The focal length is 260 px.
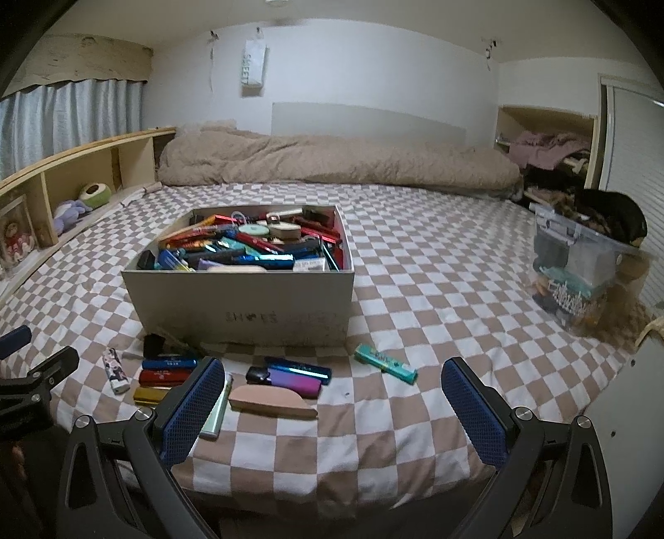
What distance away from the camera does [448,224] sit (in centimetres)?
75.9

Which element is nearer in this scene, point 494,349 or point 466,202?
point 494,349

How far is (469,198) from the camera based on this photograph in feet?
3.513

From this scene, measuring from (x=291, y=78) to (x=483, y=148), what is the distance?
1.155 meters

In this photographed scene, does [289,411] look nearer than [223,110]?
Yes

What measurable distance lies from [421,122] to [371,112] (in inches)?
12.09

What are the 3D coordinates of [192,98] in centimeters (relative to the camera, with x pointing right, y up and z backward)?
(-82.7, 108.4, -101.9)

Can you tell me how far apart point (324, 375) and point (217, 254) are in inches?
7.72

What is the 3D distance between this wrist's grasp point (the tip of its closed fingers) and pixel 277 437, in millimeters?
144

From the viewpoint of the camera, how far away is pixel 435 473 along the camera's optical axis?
18.2 cm

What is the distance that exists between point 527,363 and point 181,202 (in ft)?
3.526

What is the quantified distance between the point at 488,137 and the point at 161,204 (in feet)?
6.055

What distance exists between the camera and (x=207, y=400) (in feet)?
0.284

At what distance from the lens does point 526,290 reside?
1.527 ft

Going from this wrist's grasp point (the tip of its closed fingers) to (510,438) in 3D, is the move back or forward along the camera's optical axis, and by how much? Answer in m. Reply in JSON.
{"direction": "back", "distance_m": 0.075}

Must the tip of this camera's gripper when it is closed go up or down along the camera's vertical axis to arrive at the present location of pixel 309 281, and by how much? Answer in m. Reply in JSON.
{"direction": "up", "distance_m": 0.040}

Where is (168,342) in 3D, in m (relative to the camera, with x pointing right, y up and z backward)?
(-0.226, -0.078, -0.290)

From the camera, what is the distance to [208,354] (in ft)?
0.951

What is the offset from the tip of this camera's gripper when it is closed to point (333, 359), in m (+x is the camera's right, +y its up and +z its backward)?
(-0.002, -0.055, -0.178)

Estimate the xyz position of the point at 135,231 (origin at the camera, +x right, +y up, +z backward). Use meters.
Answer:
(-0.603, 0.163, -0.593)

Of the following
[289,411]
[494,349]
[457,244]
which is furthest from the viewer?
[457,244]

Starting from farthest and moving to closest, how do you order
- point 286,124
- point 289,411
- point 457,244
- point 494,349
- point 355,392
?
1. point 286,124
2. point 457,244
3. point 494,349
4. point 355,392
5. point 289,411

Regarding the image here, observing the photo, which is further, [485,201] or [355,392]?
[485,201]

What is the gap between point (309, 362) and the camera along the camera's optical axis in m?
0.301

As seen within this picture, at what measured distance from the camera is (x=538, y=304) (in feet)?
1.375

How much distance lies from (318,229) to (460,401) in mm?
356

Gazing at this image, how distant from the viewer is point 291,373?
0.887 feet
